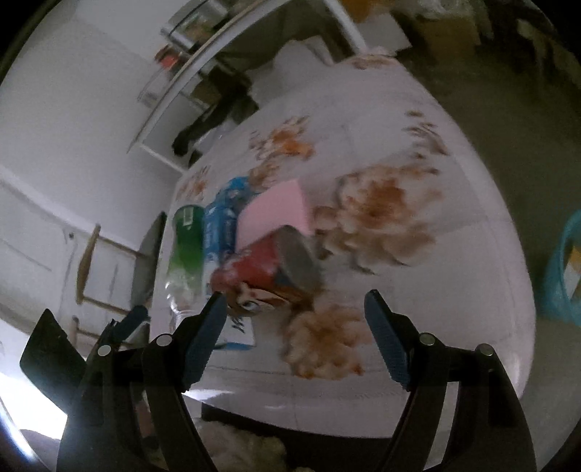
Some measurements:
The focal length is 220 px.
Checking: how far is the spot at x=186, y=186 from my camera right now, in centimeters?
About 59.2 cm from the camera.
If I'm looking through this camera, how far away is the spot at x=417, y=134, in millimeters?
205 mm, roughly.
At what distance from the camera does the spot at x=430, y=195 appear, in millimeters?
That's 175 mm.
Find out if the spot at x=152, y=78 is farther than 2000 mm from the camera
No.
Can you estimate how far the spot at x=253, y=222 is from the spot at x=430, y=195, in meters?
About 0.191 m apart.
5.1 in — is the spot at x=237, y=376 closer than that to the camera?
No.
